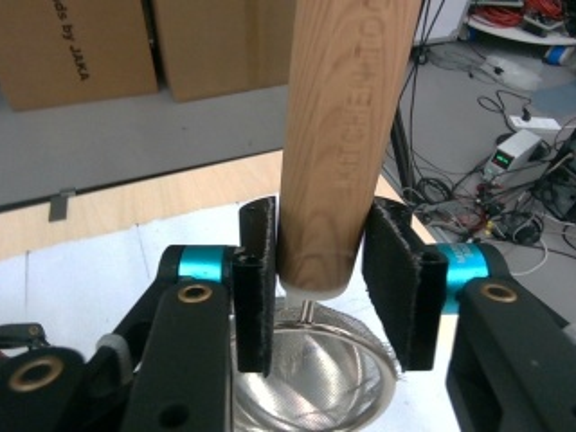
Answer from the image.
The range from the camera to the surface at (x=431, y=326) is 0.08m.
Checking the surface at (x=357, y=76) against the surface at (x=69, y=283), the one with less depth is the surface at (x=357, y=76).
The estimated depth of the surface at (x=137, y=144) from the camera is 1.56m.
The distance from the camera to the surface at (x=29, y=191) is 1.36m.
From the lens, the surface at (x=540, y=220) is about 1.37m away.
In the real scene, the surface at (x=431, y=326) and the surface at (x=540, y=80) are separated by 2.48m, point to point.
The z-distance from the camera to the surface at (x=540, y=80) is 2.06m.
